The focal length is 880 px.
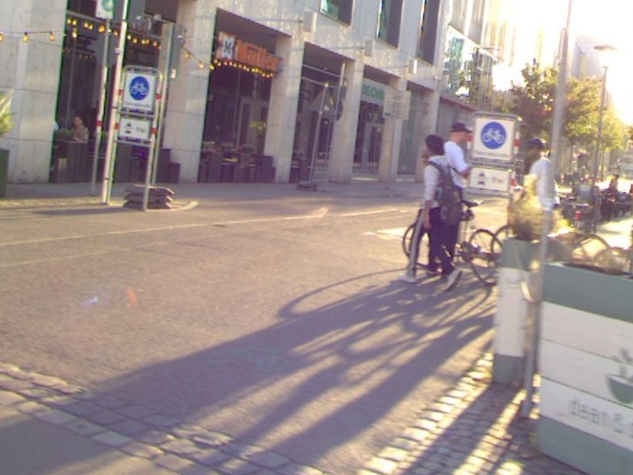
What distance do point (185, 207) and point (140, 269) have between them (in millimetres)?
7065

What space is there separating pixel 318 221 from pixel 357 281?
6956 mm

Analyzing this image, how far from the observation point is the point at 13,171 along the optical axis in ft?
53.4

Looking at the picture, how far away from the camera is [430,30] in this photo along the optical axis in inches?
1552

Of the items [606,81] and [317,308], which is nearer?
[317,308]

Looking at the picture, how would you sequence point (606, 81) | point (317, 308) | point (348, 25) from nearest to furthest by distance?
point (317, 308), point (606, 81), point (348, 25)

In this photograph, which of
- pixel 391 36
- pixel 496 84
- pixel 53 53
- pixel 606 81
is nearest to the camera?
pixel 53 53

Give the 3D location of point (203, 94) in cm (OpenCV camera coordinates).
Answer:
(-270, -334, 2154)

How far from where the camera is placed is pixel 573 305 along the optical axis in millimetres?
4518

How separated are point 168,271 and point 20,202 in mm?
5788

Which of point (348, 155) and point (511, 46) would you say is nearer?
point (348, 155)

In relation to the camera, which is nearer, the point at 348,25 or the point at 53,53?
the point at 53,53

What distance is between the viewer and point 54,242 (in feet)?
34.1

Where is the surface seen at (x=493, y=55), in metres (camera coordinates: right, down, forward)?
(13.79, -13.56, 66.32)

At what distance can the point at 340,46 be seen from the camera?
29.0 m

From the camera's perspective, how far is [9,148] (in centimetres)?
1626

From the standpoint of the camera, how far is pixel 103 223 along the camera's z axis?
489 inches

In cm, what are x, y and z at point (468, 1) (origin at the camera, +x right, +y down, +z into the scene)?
(1009, -1511, 5673)

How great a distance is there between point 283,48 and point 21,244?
16888 millimetres

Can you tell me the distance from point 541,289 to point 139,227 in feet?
26.9

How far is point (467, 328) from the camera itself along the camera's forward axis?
7.99 m

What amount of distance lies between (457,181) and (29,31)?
925 centimetres

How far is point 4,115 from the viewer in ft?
45.9
